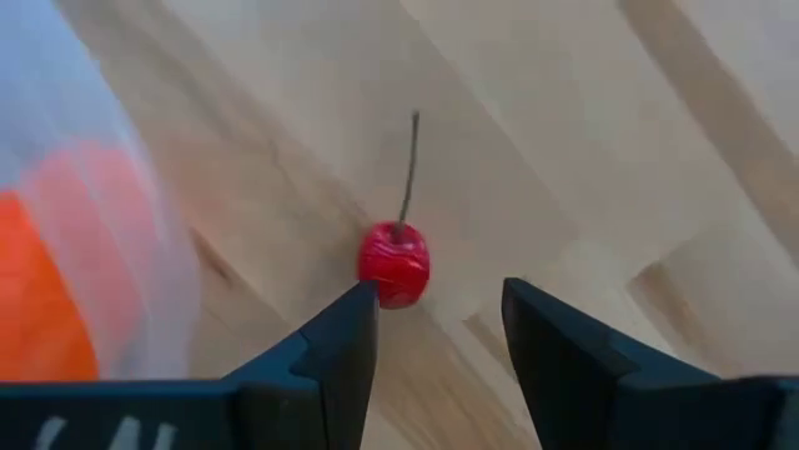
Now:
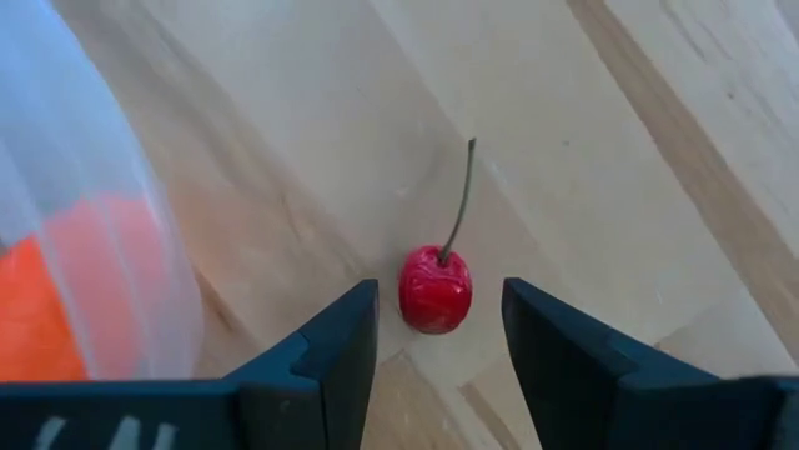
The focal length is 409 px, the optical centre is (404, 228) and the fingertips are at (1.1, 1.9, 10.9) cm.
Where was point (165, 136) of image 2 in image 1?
[147, 91]
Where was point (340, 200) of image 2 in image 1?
[330, 148]
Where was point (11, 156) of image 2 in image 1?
out of view
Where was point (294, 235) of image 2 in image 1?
[287, 185]
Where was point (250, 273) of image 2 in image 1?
[244, 226]
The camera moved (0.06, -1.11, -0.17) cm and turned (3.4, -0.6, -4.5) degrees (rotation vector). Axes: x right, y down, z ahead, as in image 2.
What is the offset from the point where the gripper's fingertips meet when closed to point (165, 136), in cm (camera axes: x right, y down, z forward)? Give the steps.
Same point in image 1: (147, 91)
Lens distortion: small
Without the rotation = (147, 91) rotated by (-3.4, 0.6, 4.5) degrees = (168, 99)
Disparity in y = 99 − 136 = -37 px
Pixels from centre = 99 − 228 = -129 px
Depth = (focal length × move down − pixels from centre × move ahead) / disparity = (409 × (-1.11) − (-129) × (-0.17)) / (-37) = (-453.99 − 21.93) / (-37) = -475.92 / (-37) = 12.9 cm
Right of the camera = (x − centre x) × depth / focal length = (165 − 404) × 12.9 / 409 = -7.5 cm
Down from the camera = (y − centre y) × depth / focal length = (136 − 228) × 12.9 / 409 = -2.9 cm
From the fingertips = (right, down, depth) − fingertips = (-7.5, -2.9, 12.9) − (1.1, 1.9, 10.9) = (-8.6, -4.8, 2.0) cm
Is that point where the fingertips would close? no
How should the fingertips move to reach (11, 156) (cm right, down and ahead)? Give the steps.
Same point in image 1: out of view, so can't triangulate
Depth ≈ 11.4 cm
Right of the camera = (x − centre x) × depth / focal length = (11 − 404) × 11.4 / 409 = -11.0 cm
Down from the camera = (y − centre y) × depth / focal length = (156 − 228) × 11.4 / 409 = -2.0 cm
From the fingertips = (right, down, depth) − fingertips = (-11.0, -2.0, 11.4) − (1.1, 1.9, 10.9) = (-12.1, -3.9, 0.5) cm
Is that point where the fingertips would close? no
